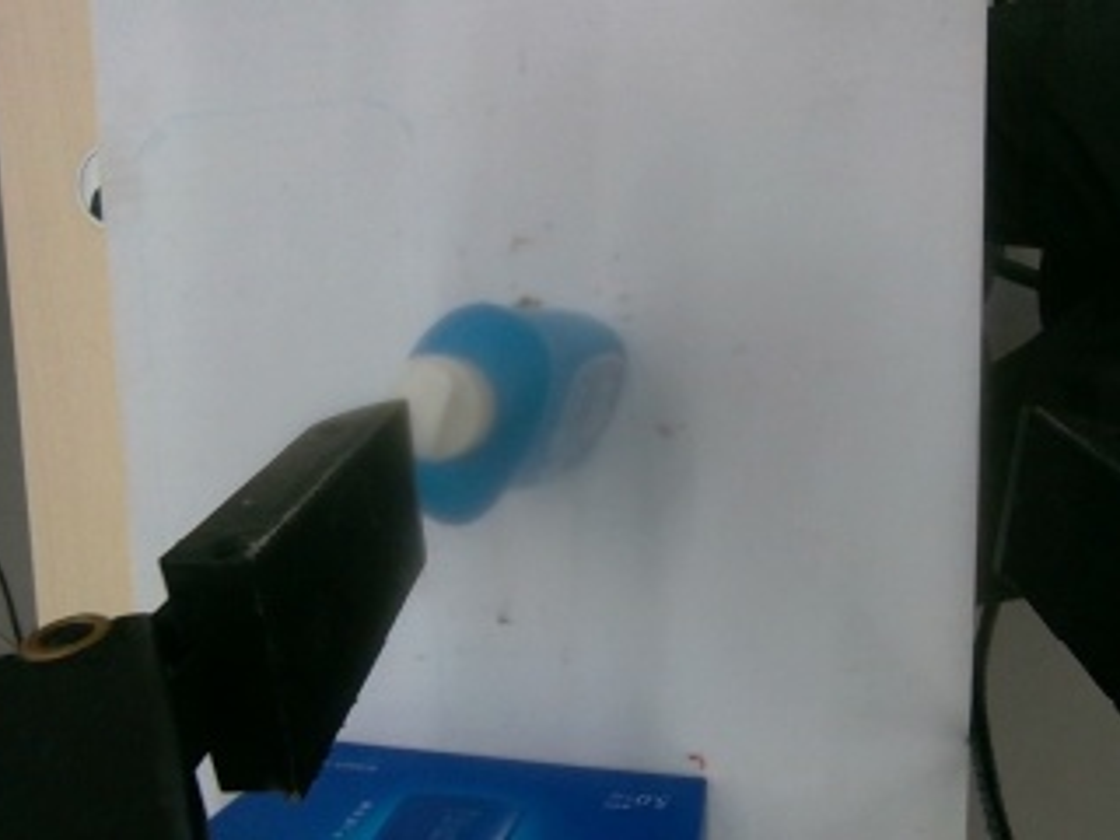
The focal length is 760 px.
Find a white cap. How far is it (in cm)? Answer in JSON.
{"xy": [446, 390], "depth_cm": 22.4}
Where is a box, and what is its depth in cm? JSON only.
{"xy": [393, 796], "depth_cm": 40.7}
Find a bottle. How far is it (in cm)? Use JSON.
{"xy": [512, 376], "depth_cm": 25.1}
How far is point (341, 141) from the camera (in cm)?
43.0
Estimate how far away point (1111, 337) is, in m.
0.501
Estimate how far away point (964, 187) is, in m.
0.381
